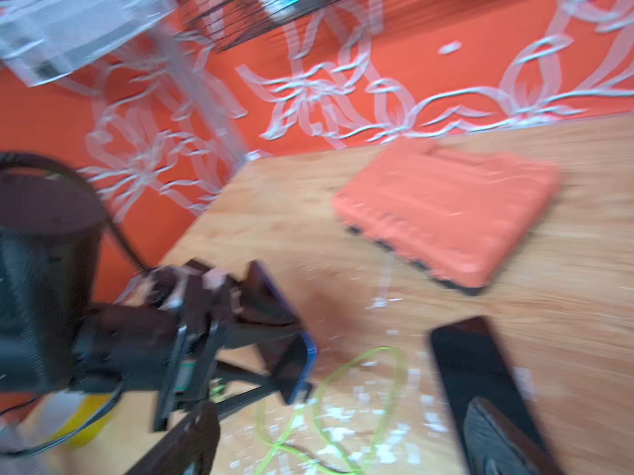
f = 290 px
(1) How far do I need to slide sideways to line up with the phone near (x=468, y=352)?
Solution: Right by 5 in
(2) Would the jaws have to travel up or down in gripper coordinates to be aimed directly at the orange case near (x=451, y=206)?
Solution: Down
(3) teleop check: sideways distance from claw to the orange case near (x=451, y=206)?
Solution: Right by 5 in
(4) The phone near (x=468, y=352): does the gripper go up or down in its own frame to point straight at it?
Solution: Down
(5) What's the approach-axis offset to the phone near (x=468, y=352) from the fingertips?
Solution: Around 6 in
